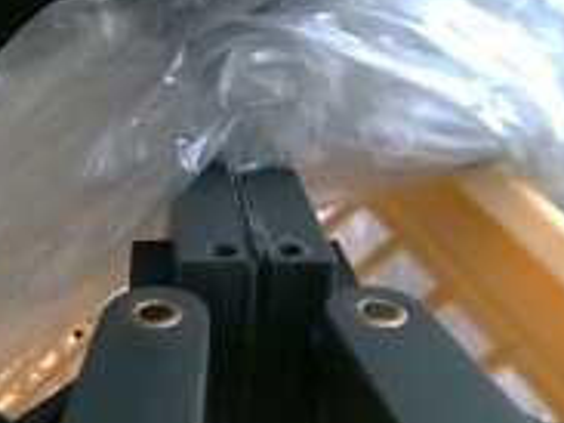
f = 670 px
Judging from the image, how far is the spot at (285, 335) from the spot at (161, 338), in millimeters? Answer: 19
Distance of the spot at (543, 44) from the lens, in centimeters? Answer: 12.7
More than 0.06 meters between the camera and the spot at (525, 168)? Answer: Yes.
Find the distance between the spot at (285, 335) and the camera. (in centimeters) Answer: 8.2
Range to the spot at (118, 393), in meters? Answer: 0.059
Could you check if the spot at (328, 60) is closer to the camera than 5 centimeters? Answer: No.
